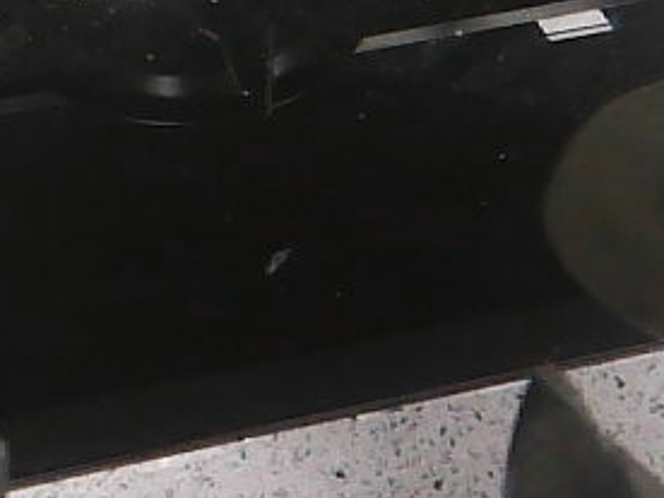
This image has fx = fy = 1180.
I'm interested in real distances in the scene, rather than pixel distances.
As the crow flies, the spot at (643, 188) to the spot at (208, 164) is 125 mm.
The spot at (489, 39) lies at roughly 366 mm from the camera.
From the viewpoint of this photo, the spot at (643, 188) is 341 mm away.
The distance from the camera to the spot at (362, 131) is 346 mm.
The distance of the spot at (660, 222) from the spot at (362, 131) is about 88 mm.
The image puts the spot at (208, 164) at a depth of 338 mm.
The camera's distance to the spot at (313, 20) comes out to 366 mm.
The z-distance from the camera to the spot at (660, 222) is 336 mm.
